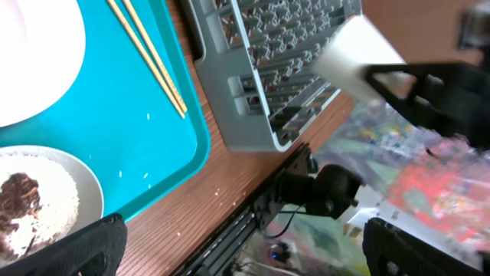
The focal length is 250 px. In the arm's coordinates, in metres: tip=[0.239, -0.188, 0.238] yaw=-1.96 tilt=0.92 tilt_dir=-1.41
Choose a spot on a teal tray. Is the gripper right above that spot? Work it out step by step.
Teal tray: at (112, 123)
Going straight down, the gripper lands at: (79, 168)
Error right in the picture ≈ 0.043 m
Error up in the picture ≈ 0.046 m
Picture right, in the arm's axes = (cos(yaw), sin(yaw)) = (cos(-1.96), sin(-1.96)) = (-0.379, -0.925)
Picture up, in the arm's axes = (-sin(yaw), cos(yaw)) = (0.925, -0.379)
Move = error right × picture right + error up × picture up = 0.043 × (-0.379, -0.925) + 0.046 × (0.925, -0.379) = (0.026, -0.057) m
Target = tip + move = (0.239, -0.188) + (0.026, -0.057) = (0.265, -0.245) m
Distance to move = √(0.026² + (-0.057)²) = 0.063 m
Lined up (within 0.02 m)? 0.063 ≥ 0.02, so no
